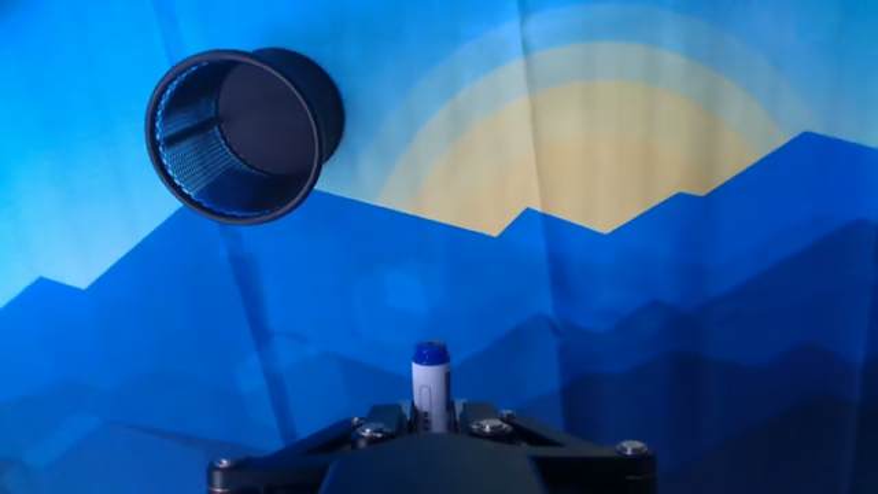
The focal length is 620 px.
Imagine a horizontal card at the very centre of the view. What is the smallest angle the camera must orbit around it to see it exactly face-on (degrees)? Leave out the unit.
19
